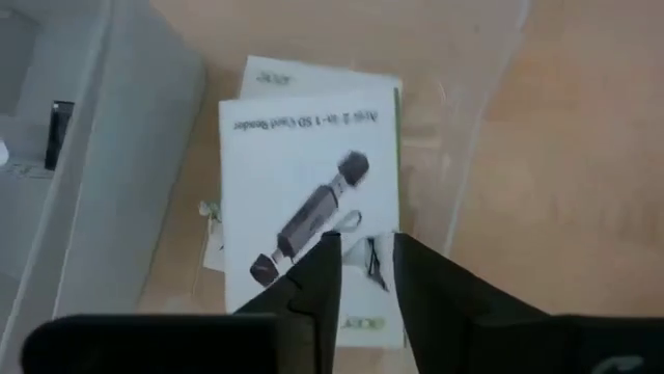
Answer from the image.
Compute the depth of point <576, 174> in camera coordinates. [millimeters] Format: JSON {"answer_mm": 170}
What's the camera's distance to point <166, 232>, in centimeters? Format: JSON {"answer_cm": 20.4}
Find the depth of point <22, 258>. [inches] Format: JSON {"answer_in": 8.6}
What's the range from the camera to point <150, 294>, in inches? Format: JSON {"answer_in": 8.1}
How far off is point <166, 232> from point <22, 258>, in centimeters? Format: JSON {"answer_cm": 10.6}
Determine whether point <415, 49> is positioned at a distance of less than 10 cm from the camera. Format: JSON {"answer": false}
